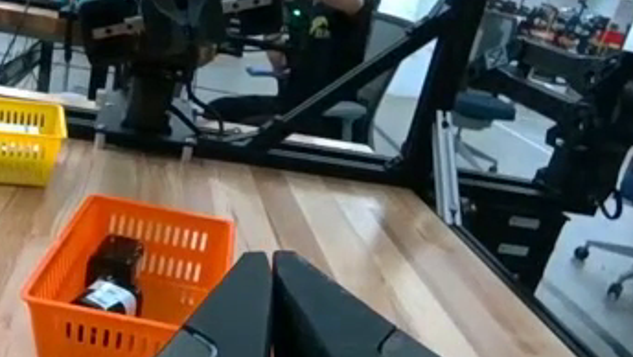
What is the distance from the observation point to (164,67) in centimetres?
70.6

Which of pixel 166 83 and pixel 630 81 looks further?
pixel 630 81

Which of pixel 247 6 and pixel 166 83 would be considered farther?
pixel 166 83

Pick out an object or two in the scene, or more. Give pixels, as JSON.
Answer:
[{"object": "orange basket", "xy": [131, 282]}]

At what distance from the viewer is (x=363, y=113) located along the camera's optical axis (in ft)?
7.372

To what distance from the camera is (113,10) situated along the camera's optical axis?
597mm

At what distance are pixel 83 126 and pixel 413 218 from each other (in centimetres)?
42.4

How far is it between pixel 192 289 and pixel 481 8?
0.537m

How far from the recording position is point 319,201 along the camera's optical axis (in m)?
0.722

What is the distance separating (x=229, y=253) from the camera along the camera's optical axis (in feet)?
1.367

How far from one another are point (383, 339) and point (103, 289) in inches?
12.94

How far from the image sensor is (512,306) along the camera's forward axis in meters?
0.584

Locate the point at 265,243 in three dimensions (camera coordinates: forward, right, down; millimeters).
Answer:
(576, -51, 63)

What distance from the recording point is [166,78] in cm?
71.5

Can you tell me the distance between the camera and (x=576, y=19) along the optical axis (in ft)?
13.238

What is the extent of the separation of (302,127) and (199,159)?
0.141 metres

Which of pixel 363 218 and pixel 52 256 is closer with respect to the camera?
pixel 52 256

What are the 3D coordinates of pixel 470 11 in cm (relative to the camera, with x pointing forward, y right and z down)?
(77.3, 18.6, -20.6)
